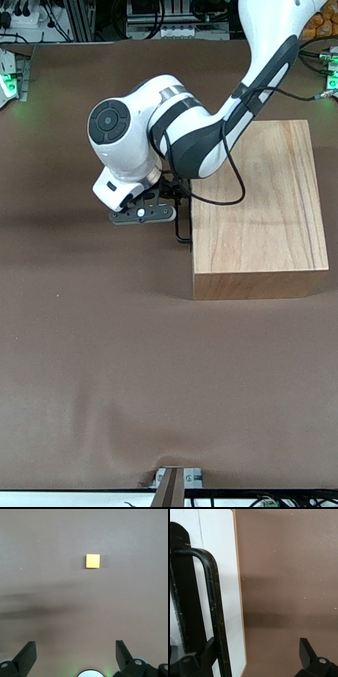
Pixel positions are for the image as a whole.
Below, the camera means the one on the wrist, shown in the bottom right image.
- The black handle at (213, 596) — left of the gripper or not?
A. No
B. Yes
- B
